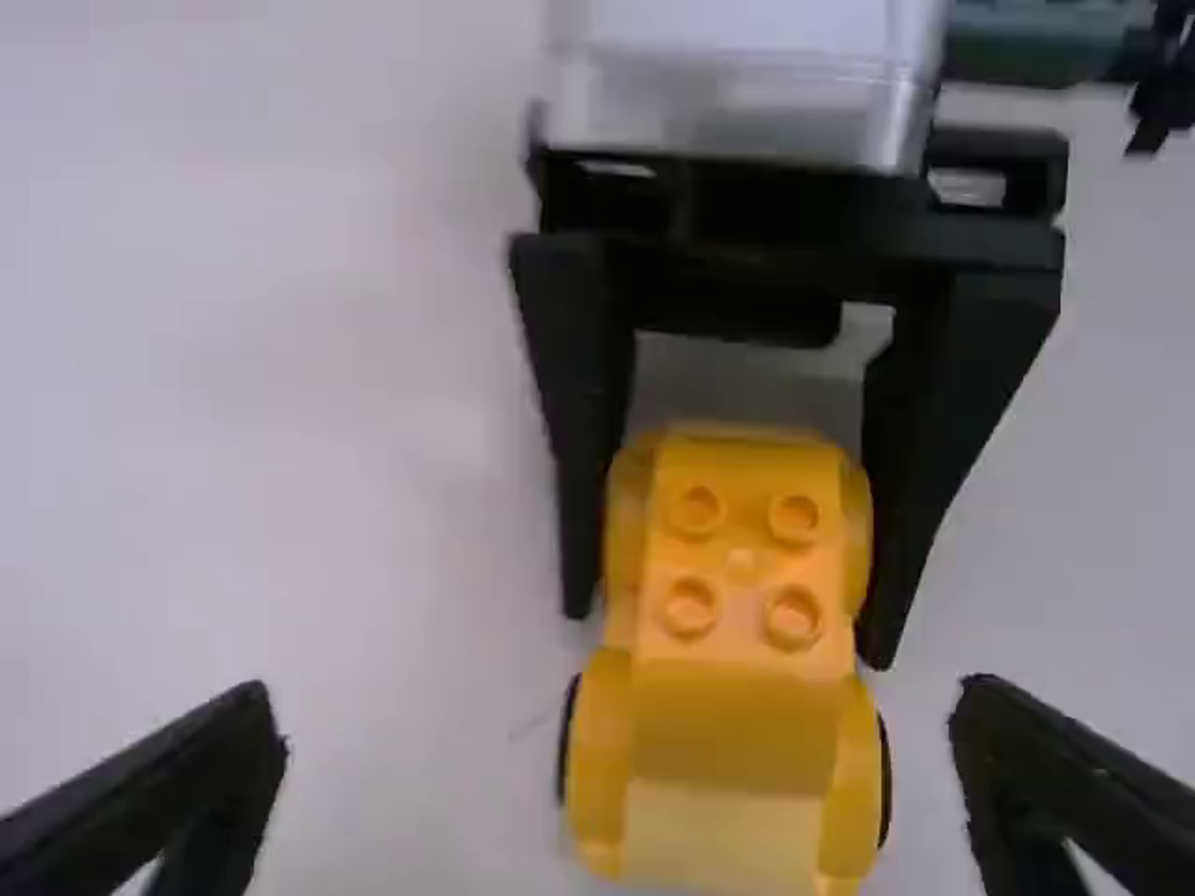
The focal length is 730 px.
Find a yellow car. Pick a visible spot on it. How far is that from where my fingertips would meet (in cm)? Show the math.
Where the fingertips would meet: pixel (617, 719), depth ≈ 9.5 cm
Yellow car: pixel (745, 644), depth ≈ 12.3 cm
Forward = object depth − fingertip depth = 12.3 − 9.5 = 2.8 cm
Right of the fingertips ≈ 2.2 cm
Down from the fingertips ≈ -0.2 cm
Total distance = √(forward² + right² + down²) = √(2.8² + 2.2² + (-0.2)²) = 3.6 cm
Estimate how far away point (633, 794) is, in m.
0.127
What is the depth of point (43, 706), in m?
0.176
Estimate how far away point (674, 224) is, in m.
0.143
